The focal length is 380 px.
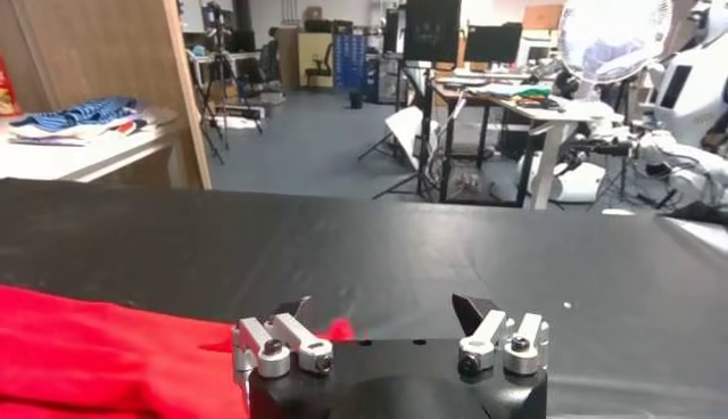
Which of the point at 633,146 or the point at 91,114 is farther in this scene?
the point at 633,146

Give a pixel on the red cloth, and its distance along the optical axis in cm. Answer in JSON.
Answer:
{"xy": [102, 360], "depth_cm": 29.4}

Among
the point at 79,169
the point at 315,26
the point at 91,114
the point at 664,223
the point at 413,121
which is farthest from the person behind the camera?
the point at 315,26

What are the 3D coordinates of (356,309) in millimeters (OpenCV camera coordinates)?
(-10, 97, 392)

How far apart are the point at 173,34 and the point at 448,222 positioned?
0.859m

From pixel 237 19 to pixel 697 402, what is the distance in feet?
24.173

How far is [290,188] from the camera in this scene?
2.821 m

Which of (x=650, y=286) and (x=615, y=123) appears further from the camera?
(x=615, y=123)

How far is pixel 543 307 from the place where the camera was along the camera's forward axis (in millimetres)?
399

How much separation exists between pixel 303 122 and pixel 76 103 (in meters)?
3.507

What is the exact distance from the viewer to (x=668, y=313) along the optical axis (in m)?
0.391

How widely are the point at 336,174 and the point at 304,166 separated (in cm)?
35.0

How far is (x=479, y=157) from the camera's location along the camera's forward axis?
3.391 m

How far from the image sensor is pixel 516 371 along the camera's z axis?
147 millimetres

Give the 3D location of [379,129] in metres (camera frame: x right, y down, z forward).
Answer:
(0.158, -1.049, 4.534)

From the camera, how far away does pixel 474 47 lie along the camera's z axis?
3563mm

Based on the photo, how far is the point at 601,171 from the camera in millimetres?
2586

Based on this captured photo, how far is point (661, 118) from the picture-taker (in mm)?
1513
